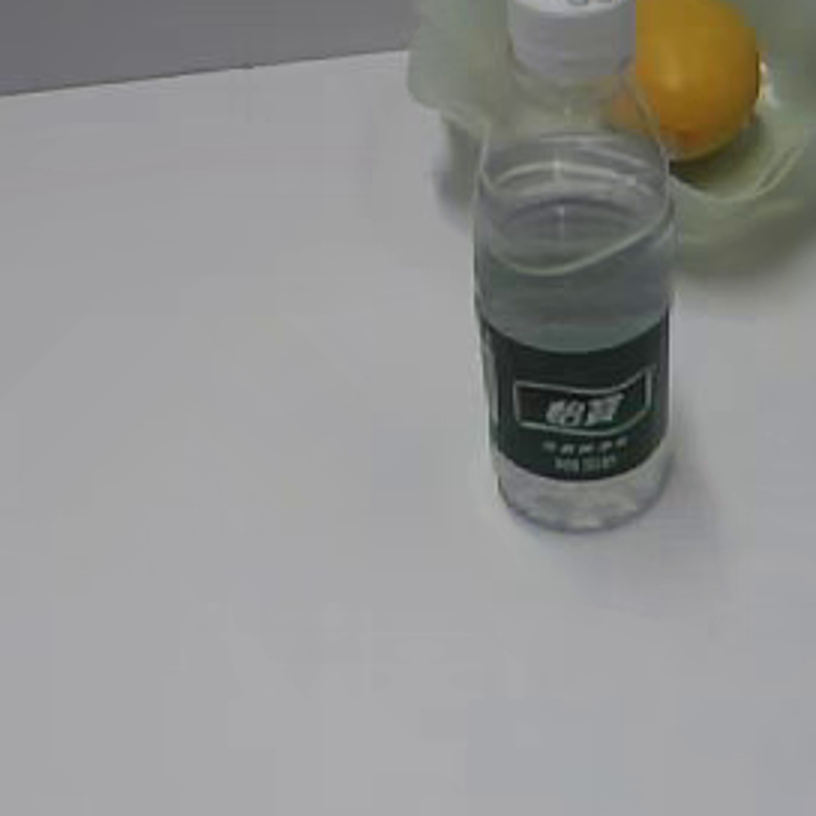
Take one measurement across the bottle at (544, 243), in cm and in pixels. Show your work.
Physical size ~ 5.6 cm
Opposite edges: (475, 243), (673, 243)
Size in pixels = 673 - 475 = 198 px
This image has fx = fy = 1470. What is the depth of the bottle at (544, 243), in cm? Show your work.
Depth = focal length * physical size / size in pixels = 1470 * 5.6 / 198 = 41.6 cm
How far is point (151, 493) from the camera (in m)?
0.50
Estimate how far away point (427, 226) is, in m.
0.60
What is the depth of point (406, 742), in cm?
42.8
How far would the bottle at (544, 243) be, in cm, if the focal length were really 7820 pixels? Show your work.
Depth = focal length * physical size / size in pixels = 7820 * 5.6 / 198 = 221.2 cm
